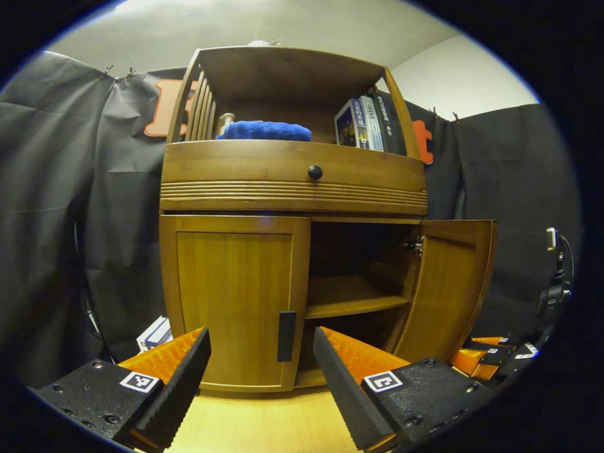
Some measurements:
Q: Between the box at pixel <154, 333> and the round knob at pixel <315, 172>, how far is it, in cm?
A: 53.3 cm
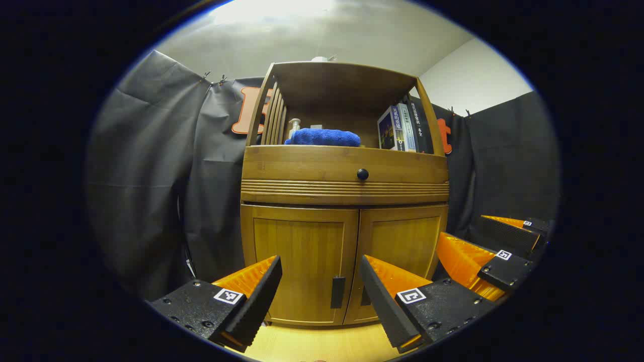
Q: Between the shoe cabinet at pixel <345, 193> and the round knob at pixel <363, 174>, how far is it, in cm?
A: 5.8 cm
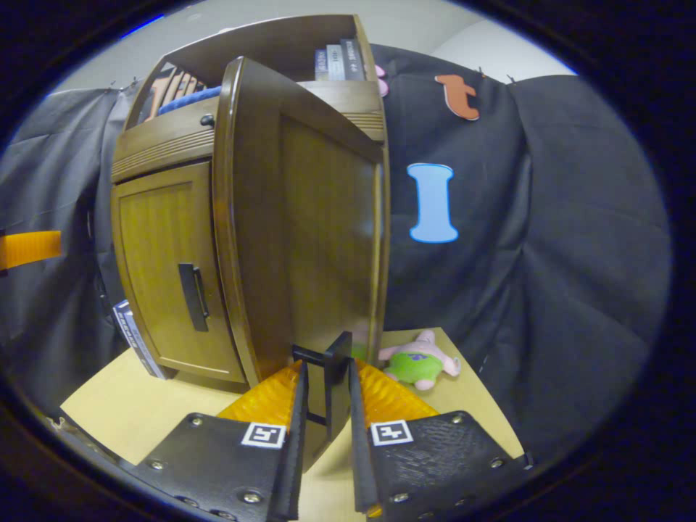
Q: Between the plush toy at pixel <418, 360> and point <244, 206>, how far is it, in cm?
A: 55.0 cm
